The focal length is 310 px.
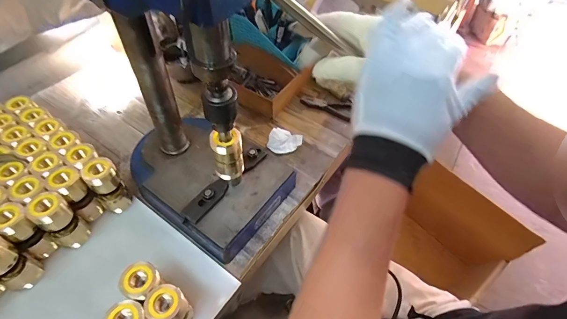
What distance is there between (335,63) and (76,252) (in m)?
0.445

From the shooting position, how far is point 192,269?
0.429 meters

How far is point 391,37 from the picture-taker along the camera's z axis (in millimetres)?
300

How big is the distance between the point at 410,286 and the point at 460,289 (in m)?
0.552

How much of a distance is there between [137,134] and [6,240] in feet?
0.906

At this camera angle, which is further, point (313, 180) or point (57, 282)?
point (313, 180)

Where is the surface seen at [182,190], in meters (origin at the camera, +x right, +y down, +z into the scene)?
(-0.152, 0.046, 0.466)

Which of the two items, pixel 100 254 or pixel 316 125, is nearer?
pixel 100 254

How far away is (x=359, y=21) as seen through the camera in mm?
327

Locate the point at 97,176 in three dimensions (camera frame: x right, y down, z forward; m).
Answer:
(-0.256, 0.023, 0.428)

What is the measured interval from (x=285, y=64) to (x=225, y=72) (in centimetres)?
36.3

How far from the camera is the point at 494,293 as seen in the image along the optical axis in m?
1.200

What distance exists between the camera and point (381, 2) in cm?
87.7

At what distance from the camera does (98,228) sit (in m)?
0.474

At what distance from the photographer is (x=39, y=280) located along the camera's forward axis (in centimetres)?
42.9

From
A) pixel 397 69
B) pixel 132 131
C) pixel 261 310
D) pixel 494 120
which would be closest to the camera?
pixel 397 69

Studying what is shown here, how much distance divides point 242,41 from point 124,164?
34.5 centimetres

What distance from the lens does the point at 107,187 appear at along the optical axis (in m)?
0.448

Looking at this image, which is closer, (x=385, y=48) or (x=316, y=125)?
(x=385, y=48)

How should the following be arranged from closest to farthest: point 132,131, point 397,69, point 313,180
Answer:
1. point 397,69
2. point 313,180
3. point 132,131

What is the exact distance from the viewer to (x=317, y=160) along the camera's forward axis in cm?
58.4

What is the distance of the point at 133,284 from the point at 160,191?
14.3cm

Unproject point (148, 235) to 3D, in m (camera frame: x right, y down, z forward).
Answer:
(-0.196, 0.109, 0.451)
